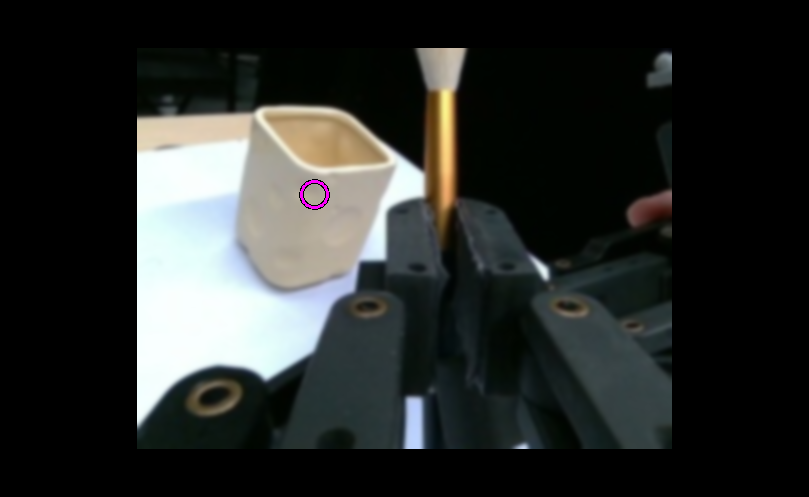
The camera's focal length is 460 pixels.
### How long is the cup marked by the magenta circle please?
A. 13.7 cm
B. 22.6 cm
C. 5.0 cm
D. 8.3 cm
A

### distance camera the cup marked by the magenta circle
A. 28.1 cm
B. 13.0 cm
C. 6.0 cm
A

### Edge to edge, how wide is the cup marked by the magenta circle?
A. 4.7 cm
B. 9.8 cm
B

